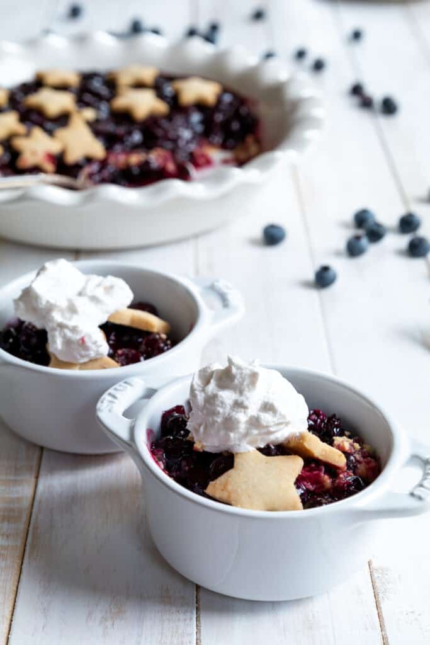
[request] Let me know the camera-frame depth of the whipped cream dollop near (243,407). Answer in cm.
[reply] Roughly 51.6 centimeters
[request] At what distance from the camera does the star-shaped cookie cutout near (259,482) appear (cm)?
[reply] Roughly 50.3 centimeters
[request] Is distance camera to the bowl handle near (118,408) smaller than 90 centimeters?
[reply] Yep
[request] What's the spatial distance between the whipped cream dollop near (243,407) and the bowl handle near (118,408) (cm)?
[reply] Roughly 5.8 centimeters
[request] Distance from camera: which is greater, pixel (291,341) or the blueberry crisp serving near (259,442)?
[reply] Pixel (291,341)
